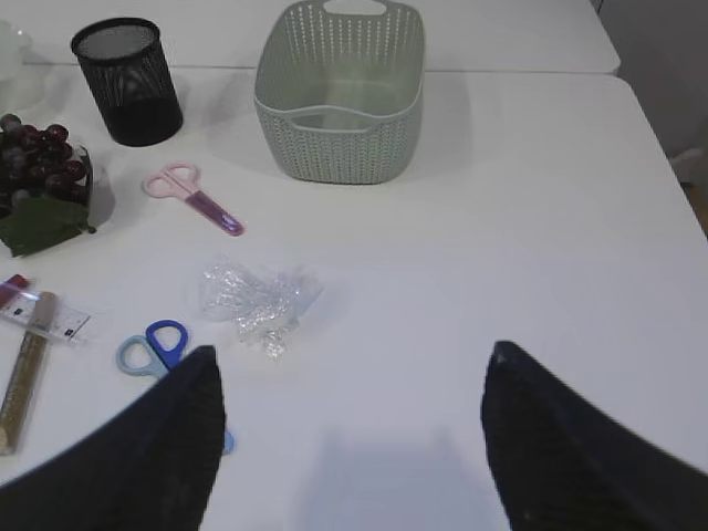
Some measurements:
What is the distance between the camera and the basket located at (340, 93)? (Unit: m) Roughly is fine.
It's about 0.63 m away.

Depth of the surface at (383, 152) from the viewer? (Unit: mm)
485 mm, roughly.

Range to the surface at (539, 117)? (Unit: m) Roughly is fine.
0.60 m.

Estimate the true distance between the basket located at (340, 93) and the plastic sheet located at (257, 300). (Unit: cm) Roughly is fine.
The distance is about 29 cm.

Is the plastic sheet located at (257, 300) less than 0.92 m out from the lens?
yes

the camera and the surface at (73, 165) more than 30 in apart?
no

